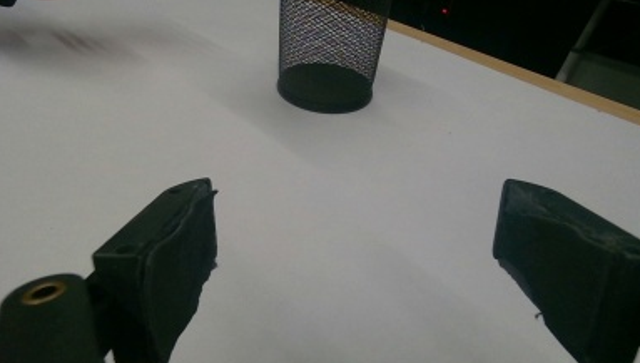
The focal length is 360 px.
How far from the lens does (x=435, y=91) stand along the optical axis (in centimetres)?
33.9

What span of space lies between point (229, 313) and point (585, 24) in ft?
5.368

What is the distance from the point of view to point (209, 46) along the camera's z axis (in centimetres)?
36.6

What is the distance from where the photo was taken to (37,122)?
242 mm

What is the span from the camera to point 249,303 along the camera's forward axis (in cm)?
16.1

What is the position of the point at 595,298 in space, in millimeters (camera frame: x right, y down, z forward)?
(51, 21, 66)

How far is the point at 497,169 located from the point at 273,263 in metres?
0.172

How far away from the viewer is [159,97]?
281 mm

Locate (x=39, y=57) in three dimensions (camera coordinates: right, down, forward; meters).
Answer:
(-0.243, -0.107, 0.312)

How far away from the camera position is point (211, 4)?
47.0 cm

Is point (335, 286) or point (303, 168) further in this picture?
point (303, 168)

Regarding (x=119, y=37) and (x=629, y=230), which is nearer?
(x=629, y=230)

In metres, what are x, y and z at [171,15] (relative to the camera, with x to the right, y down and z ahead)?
(-0.174, -0.193, 0.420)

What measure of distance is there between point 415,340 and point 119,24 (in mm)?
418

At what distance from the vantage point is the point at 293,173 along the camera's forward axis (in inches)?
9.03

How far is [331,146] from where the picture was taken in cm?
25.5

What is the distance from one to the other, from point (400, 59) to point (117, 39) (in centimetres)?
29.0

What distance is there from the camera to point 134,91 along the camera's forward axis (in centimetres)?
28.6

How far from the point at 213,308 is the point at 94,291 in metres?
0.101

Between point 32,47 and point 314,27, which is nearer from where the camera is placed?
point 314,27

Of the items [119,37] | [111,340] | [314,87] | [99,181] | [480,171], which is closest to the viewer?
[111,340]

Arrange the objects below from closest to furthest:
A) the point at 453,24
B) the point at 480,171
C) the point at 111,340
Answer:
1. the point at 111,340
2. the point at 480,171
3. the point at 453,24

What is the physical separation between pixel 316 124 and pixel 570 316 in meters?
0.221
